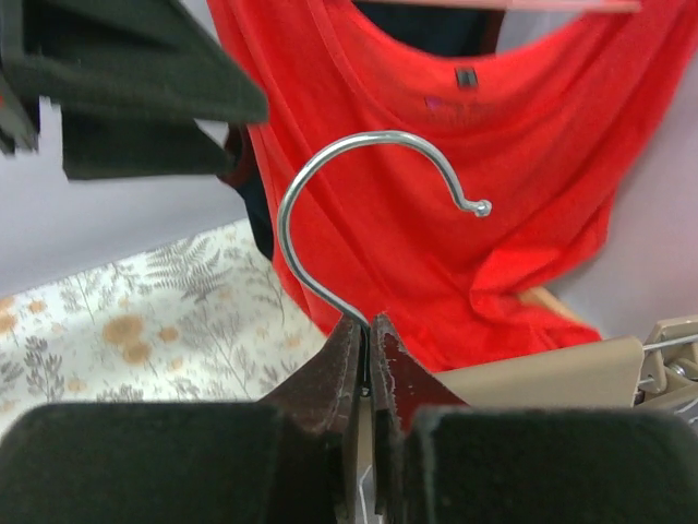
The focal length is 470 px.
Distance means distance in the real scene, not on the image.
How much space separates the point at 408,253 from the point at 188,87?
362mm

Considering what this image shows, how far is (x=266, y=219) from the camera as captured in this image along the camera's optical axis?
515 millimetres

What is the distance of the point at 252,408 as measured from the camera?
0.111 ft

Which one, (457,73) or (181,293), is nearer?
(457,73)

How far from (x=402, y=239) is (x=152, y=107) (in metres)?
0.35

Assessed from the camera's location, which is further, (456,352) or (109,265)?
(109,265)

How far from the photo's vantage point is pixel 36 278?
65.6 cm

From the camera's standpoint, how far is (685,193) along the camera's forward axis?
420 millimetres

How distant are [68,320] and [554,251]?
0.57m

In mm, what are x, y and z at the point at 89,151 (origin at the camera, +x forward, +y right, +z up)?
(229, -123, 52)

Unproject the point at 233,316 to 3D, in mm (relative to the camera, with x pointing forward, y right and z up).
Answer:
(582, -140, -66)

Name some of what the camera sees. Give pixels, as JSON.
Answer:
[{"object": "hanger", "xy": [556, 377]}]

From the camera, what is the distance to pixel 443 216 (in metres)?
0.46

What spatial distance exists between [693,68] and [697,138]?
58 mm

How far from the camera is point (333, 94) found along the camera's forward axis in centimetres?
35.9

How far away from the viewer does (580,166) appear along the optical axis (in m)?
0.43

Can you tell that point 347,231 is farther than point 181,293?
No

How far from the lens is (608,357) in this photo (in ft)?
0.54
